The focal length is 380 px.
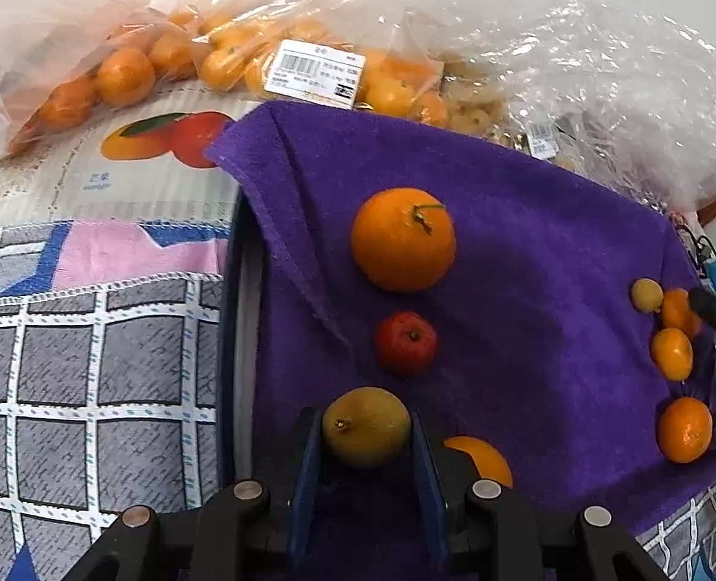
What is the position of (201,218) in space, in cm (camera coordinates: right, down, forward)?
(-7.1, -3.4, 15.9)

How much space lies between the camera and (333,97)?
198 millimetres

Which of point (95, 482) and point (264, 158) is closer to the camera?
point (95, 482)

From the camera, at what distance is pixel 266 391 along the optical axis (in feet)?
0.404

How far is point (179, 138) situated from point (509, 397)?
0.214 metres

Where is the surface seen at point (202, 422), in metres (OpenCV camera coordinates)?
(-0.055, 0.045, 0.118)

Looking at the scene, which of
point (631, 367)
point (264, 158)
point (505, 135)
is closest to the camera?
point (264, 158)

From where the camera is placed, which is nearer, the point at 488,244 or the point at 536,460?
the point at 536,460

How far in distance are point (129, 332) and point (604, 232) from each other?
0.287 m

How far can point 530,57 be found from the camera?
20.1cm

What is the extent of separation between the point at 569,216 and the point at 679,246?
130mm

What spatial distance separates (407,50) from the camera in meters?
0.205

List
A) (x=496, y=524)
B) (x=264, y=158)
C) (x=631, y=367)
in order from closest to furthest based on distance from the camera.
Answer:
(x=496, y=524), (x=264, y=158), (x=631, y=367)

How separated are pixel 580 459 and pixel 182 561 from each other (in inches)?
6.86

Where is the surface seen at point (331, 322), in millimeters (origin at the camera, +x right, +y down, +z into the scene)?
(-10, 11, 135)

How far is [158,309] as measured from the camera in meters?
0.130

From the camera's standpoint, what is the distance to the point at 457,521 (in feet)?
0.211

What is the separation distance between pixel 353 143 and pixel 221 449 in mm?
142

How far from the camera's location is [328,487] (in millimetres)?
113

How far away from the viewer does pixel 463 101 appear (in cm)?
21.9

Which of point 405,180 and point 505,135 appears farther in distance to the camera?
point 505,135

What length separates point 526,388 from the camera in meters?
0.156

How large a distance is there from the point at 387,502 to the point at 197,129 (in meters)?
0.208
